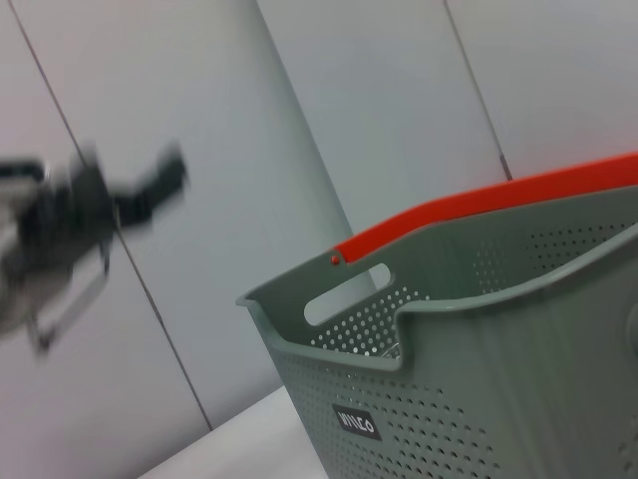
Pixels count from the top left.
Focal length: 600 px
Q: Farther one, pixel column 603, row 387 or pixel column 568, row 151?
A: pixel column 568, row 151
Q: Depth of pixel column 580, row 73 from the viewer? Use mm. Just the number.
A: 474
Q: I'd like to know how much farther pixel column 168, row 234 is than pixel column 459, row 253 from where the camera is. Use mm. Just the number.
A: 220
